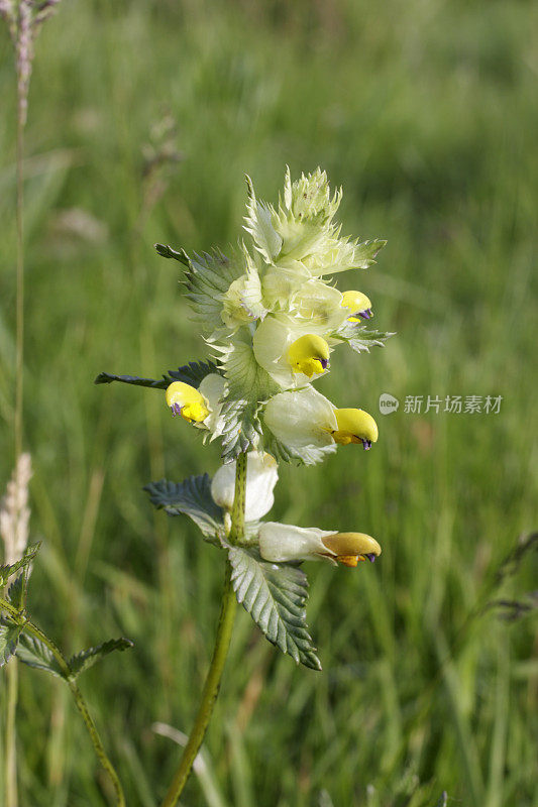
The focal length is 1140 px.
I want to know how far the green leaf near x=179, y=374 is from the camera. 189 mm
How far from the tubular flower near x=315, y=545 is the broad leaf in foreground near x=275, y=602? 14 mm
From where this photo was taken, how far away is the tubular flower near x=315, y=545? 191 mm
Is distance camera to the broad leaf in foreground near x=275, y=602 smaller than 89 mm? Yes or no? no
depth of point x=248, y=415 179 mm
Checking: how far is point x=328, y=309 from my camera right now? 182 mm
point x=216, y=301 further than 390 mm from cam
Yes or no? no
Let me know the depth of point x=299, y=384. 188 mm
